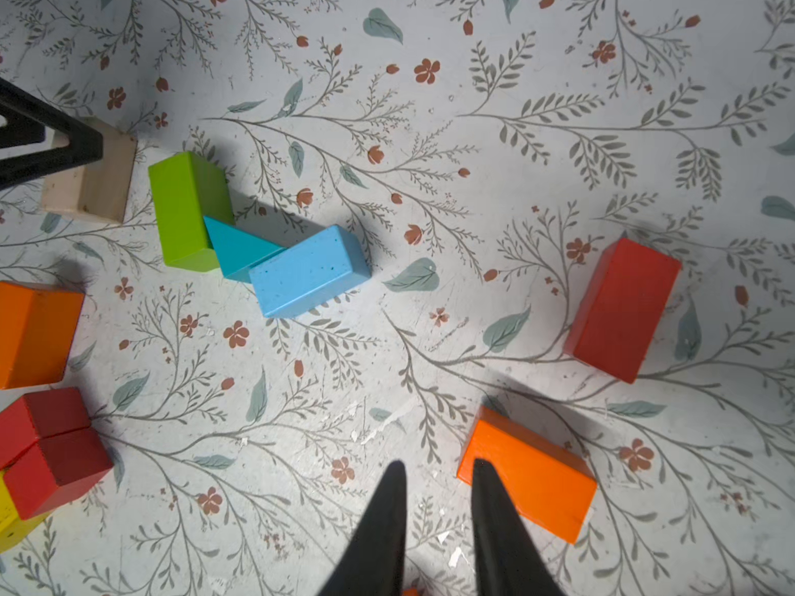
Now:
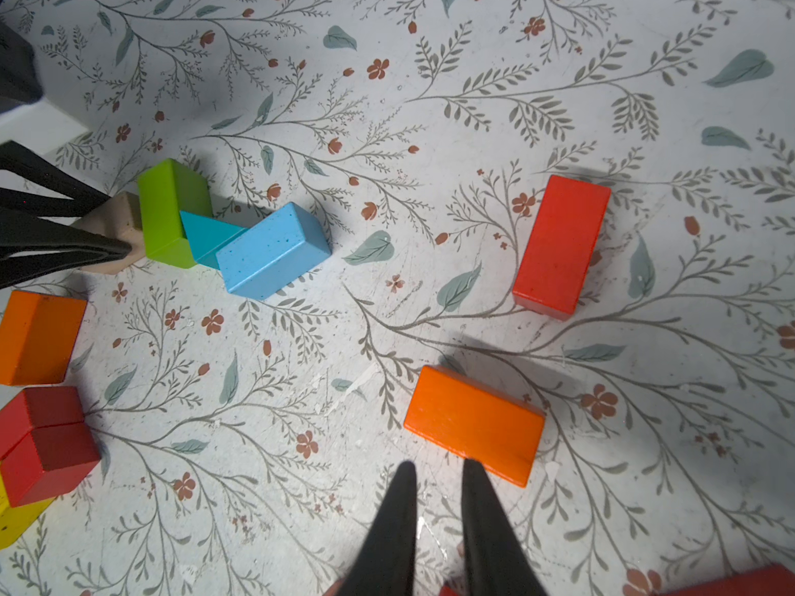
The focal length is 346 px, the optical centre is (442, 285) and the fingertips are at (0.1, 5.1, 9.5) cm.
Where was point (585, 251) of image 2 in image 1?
[651, 321]
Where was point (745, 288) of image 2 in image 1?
[783, 362]
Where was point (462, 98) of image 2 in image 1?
[520, 122]
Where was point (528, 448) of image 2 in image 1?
[580, 510]
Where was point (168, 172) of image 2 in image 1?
[187, 169]
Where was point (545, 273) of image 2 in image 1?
[608, 339]
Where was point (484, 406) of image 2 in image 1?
[540, 466]
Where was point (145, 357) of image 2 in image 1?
[158, 364]
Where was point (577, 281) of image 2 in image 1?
[640, 350]
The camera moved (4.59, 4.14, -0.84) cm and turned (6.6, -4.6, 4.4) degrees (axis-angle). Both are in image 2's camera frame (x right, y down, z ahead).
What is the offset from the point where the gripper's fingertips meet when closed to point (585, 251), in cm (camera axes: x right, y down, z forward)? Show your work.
Match in image 1: (651, 321)
Lens distortion: small
With the camera's turn undone = (651, 321) rotated by (-6.6, 4.6, -4.4) degrees = (699, 346)
Shift in x = 699 - 585 = 114 px
Pixels from centre = 699 - 442 = 257 px
Depth = (focal length × move right - pixels from centre × move ahead) / shift = (346 × 4.59 - 257 × (-0.84)) / 114 = (1588.14 - (-215.88)) / 114 = 1804.02 / 114 = 15.8 cm
Right of the camera ≈ 6.6 cm
Down from the camera ≈ -1.4 cm
Offset = (right, down, depth) - fingertips = (6.6, -1.4, 15.8) - (0.1, 5.1, 9.5) = (6.5, -6.5, 6.3) cm
Between the fingers? no
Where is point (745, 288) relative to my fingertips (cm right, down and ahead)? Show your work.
Match in image 1: (783, 362)
Lens distortion: small
With the camera's turn undone = (783, 362) rotated by (-6.6, 4.6, -4.4) degrees = (862, 383)
Shift in x = 862 - 745 = 117 px
Pixels from centre = 862 - 442 = 420 px
Depth = (focal length × move right - pixels from centre × move ahead) / shift = (346 × 4.59 - 420 × (-0.84)) / 117 = (1588.14 - (-352.8)) / 117 = 1940.94 / 117 = 16.6 cm
Right of the camera ≈ 14.7 cm
Down from the camera ≈ 0.1 cm
Offset = (right, down, depth) - fingertips = (14.7, 0.1, 16.6) - (0.1, 5.1, 9.5) = (14.6, -5.0, 7.1) cm
Between the fingers? no
